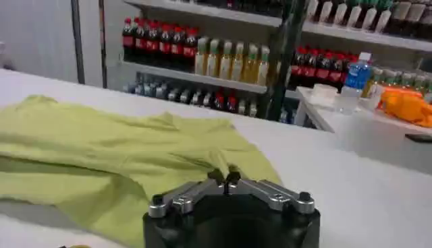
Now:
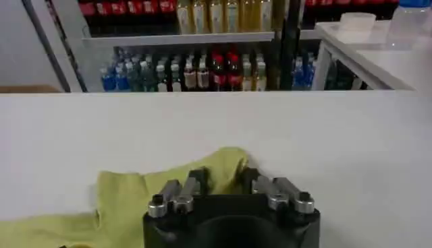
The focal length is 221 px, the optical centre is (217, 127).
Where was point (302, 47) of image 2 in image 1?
[289, 104]
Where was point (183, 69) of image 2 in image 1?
[190, 101]
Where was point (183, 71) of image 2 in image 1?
[190, 102]
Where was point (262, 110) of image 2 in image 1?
[238, 122]
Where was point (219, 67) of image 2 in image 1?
[219, 105]
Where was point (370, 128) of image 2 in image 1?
[296, 141]
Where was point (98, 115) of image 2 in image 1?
[140, 104]
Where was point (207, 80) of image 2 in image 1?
hidden
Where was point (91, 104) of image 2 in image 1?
[135, 98]
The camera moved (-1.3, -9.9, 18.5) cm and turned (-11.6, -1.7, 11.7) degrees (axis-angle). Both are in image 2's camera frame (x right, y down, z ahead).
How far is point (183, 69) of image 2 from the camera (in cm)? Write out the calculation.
Same point in image 1: (190, 101)
Lens distortion: small
Without the rotation = (190, 101) rotated by (11.6, 1.7, -11.7) degrees = (186, 60)
Shift in y = 60 − 69 = -9 px, too small to triangulate
Depth by eye ≈ 110.5 cm
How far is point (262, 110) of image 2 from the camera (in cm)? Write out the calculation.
Same point in image 1: (238, 122)
Lens distortion: small
Without the rotation = (238, 122) rotated by (11.6, 1.7, -11.7) degrees = (239, 72)
Shift in y = 72 − 110 = -38 px
Pixels from centre = 72 − 127 = -55 px
Depth = (focal length × move down − pixels from centre × move ahead) ÷ shift = (221 × (-9.9) − (-55) × 18.5) ÷ (-38) = (-2187.9 − (-1017.5)) ÷ (-38) = -1170.4 ÷ (-38) = 30.8 cm
